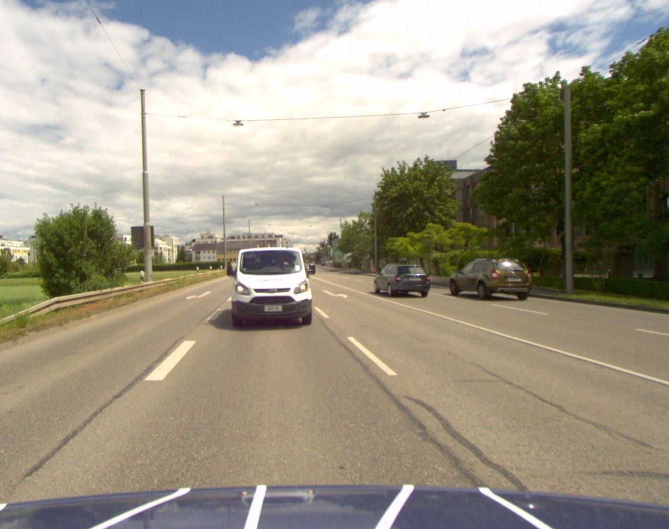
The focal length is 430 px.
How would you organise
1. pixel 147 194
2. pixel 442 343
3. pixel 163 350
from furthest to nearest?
pixel 147 194
pixel 442 343
pixel 163 350

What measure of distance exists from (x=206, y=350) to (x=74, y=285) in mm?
7851

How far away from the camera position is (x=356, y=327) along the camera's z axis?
36.4 ft

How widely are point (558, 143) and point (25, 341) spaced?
27.2m

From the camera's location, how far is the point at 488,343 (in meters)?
9.09

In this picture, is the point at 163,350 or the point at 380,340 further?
the point at 380,340

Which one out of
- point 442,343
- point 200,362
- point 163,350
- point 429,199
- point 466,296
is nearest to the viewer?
point 200,362

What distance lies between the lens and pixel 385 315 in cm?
1341

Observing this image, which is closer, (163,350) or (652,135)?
(163,350)

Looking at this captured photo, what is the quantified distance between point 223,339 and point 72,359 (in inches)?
125

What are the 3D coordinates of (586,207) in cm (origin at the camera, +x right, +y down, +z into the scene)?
(1099, -252, 2177)

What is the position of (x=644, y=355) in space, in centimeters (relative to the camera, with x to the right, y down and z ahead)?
(516, 156, 842)

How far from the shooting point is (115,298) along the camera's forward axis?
15.2 metres

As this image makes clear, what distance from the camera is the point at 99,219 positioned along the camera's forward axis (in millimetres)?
13862

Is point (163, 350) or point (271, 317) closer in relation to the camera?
point (163, 350)

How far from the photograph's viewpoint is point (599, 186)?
20.8 metres

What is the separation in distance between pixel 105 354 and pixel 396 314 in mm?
8695

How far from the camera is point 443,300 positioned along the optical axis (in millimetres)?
19094

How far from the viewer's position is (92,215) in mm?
13666

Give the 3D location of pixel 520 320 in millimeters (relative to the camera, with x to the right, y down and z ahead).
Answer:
(4955, 1535, 13007)

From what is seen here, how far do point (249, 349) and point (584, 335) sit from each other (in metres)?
7.23

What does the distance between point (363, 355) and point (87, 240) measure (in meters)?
10.2

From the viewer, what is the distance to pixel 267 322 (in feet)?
34.5
